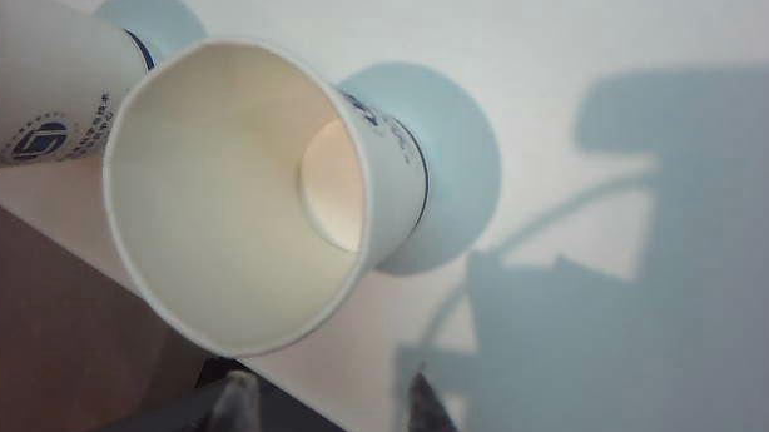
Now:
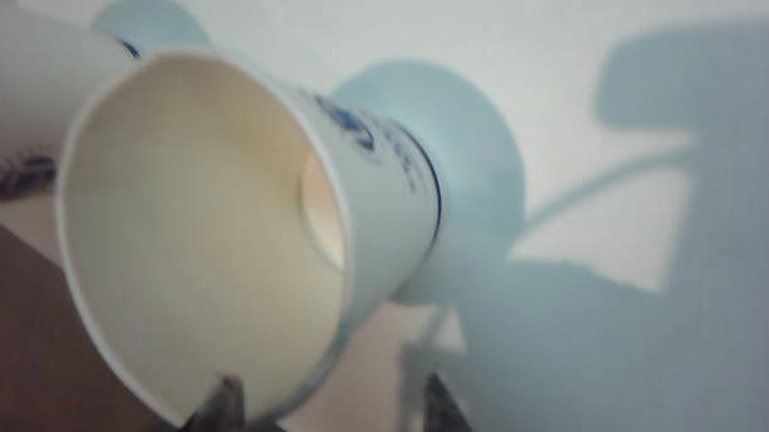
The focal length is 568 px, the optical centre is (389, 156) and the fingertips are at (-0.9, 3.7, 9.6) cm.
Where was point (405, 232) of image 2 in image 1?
[401, 217]
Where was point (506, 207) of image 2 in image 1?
[485, 198]
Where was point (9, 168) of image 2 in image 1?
[29, 131]
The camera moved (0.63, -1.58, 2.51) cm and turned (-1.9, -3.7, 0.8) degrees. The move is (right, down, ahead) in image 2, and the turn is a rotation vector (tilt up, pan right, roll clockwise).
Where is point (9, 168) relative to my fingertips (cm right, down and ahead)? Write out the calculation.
Match in image 1: (29, 131)
Lens distortion: small
Corrected for the turn = (29, 131) rotated by (1.9, 3.7, -0.8) degrees = (77, 118)
Parallax in x = 77 - 9 = 68 px
Pixels from centre = 77 - 389 = -312 px
Depth = (focal length * move right - pixels from centre * move ahead) / parallax = (568 * 0.63 - (-312) * 2.51) / 68 = (357.84 - (-783.12)) / 68 = 1140.96 / 68 = 16.8 cm
Right of the camera = (x - centre x) * depth / focal length = (9 - 389) * 16.8 / 568 = -11.2 cm
Down from the camera = (y - centre y) * depth / focal length = (168 - 156) * 16.8 / 568 = 0.4 cm
Offset = (right, down, depth) - fingertips = (-11.2, 0.4, 16.8) - (-0.9, 3.7, 9.6) = (-10.3, -3.3, 7.2) cm
Between the fingers? no
